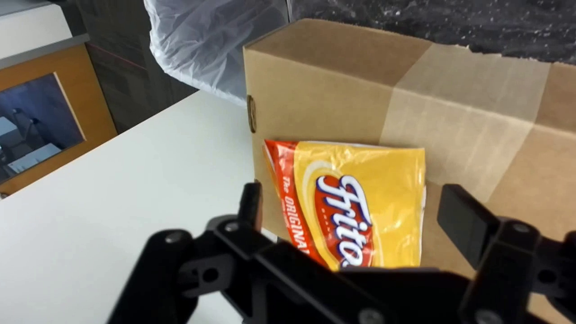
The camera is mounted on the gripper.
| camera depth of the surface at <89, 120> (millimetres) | 2881 |
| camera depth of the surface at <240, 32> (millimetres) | 744 |
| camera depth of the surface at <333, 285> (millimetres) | 80 |
